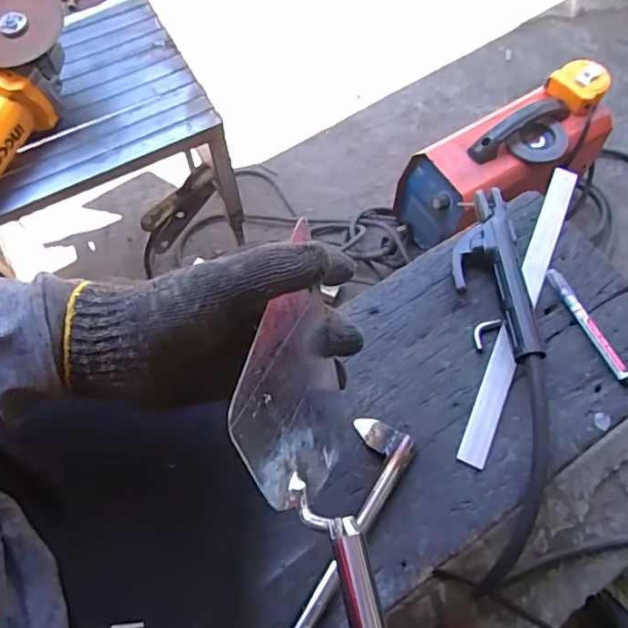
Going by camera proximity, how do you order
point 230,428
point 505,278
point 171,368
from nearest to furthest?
point 230,428 < point 171,368 < point 505,278

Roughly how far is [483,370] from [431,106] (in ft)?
2.67

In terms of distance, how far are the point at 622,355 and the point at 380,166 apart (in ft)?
2.19

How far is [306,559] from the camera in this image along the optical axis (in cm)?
45.6

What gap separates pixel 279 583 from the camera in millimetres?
446

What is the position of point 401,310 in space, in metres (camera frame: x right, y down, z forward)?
(0.091, -0.003, 0.543)

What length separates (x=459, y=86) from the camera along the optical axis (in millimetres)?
1154

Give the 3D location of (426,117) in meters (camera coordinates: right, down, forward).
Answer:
(0.243, -0.426, 1.141)

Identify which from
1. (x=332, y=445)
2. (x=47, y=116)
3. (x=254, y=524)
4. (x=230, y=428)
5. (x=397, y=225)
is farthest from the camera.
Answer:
(x=397, y=225)

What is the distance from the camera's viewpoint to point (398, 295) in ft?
1.81

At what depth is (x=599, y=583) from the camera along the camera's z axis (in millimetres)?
718

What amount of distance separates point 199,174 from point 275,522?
48.2 centimetres

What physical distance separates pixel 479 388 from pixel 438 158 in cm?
44.8

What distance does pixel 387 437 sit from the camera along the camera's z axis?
487 mm

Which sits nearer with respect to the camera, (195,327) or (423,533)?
(195,327)

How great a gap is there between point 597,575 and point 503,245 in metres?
0.51

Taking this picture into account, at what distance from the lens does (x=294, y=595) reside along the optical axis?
1.453 feet

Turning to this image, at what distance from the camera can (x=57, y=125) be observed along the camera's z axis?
62.2 centimetres

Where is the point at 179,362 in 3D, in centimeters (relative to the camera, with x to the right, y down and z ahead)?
(-7.9, 2.9, 30.9)

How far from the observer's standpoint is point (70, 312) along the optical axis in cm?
29.3

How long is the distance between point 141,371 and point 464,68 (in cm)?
114.2

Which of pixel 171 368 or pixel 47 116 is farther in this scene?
pixel 47 116

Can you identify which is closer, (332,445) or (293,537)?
(332,445)
